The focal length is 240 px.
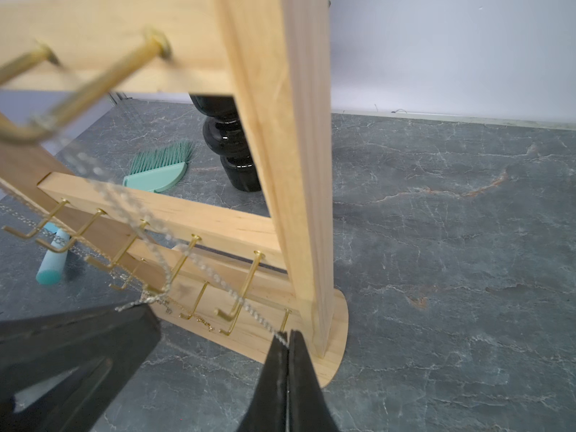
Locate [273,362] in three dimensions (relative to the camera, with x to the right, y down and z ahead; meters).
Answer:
(-0.005, 0.044, 0.079)

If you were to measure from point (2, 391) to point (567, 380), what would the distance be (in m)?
0.353

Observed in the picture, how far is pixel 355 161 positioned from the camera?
0.390 meters

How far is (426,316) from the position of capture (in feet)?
0.831

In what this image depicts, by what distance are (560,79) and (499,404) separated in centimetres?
40.5

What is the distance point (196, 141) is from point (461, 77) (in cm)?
48.1

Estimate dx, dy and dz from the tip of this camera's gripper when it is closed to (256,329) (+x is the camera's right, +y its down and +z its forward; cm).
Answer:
(-3.3, 6.4, 16.5)

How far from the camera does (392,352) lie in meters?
0.241

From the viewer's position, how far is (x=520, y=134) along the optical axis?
0.367 meters

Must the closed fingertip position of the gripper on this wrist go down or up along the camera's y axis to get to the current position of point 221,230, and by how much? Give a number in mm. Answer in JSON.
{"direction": "up", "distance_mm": 41}

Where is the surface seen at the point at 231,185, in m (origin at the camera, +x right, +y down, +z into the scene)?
(-0.095, -0.048, 0.406)

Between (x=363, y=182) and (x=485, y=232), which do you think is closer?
(x=485, y=232)

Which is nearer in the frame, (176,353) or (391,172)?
(176,353)

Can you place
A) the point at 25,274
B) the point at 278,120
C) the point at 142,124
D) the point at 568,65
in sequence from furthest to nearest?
the point at 142,124
the point at 25,274
the point at 568,65
the point at 278,120

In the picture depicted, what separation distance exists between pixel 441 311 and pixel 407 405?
91 millimetres

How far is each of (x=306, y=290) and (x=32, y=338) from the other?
0.090 metres

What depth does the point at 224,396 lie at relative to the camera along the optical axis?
0.795 feet

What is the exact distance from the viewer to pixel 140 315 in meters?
0.087

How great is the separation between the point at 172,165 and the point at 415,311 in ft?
1.456

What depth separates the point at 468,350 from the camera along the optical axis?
232 millimetres

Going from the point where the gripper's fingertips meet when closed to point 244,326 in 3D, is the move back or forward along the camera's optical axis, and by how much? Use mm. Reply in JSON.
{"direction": "forward", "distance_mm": 169}

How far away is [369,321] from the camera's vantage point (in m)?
0.259

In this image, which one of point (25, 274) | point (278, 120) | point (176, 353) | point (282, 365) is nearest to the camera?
point (278, 120)

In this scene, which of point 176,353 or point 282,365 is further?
point 176,353

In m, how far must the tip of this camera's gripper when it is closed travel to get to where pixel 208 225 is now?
0.073

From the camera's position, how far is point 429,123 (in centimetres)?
41.3

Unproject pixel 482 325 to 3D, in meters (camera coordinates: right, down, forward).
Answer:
(0.190, 0.099, 0.242)
